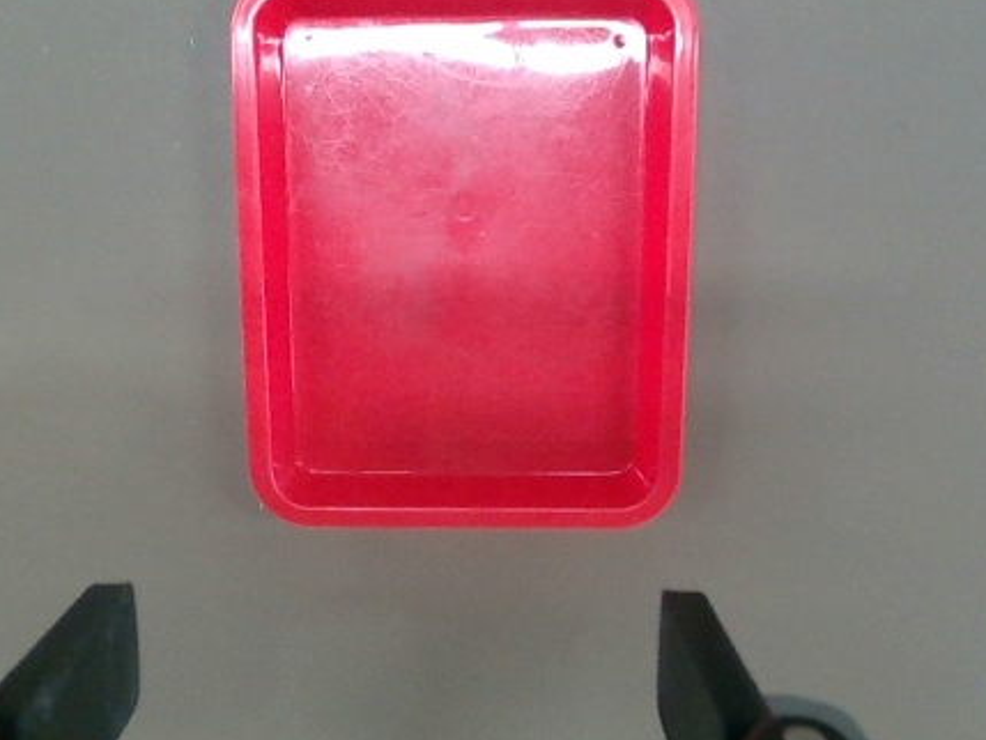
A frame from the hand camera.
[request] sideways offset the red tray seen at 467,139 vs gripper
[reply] right: 1.6 centimeters
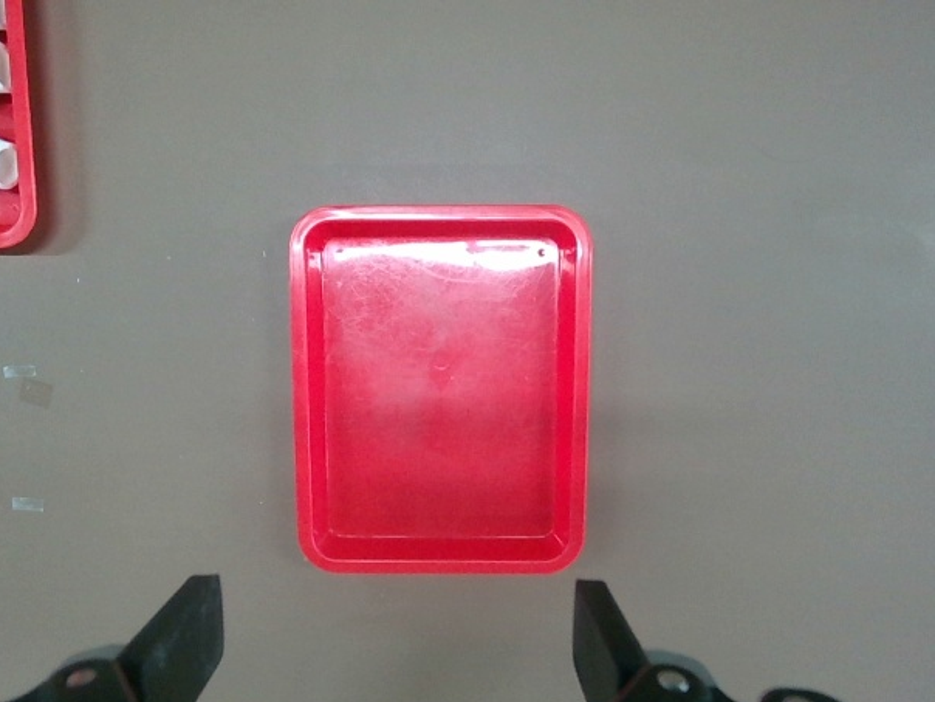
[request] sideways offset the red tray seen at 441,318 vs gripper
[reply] right: 1.3 centimeters
